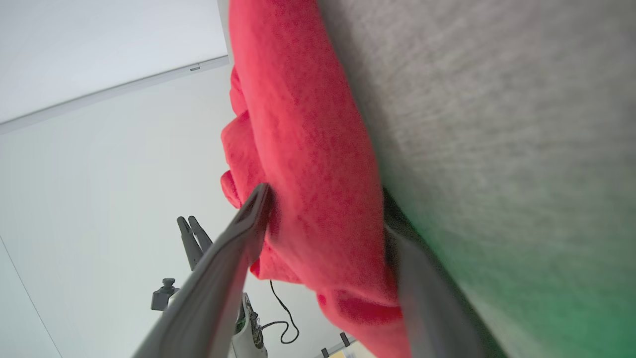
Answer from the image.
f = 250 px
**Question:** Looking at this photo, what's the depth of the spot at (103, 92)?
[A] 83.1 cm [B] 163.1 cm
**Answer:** A

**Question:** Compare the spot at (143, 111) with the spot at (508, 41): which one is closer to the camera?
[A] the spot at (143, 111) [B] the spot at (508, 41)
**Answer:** B

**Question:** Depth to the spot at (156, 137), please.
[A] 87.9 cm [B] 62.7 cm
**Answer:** A

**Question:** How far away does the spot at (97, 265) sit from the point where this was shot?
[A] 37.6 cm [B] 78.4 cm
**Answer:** B

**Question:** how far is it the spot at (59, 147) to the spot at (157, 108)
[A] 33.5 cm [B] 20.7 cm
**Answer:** A

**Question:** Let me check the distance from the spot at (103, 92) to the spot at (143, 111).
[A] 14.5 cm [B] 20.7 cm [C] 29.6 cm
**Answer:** A

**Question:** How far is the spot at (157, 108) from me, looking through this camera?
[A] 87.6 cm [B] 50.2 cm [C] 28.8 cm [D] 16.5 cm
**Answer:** A

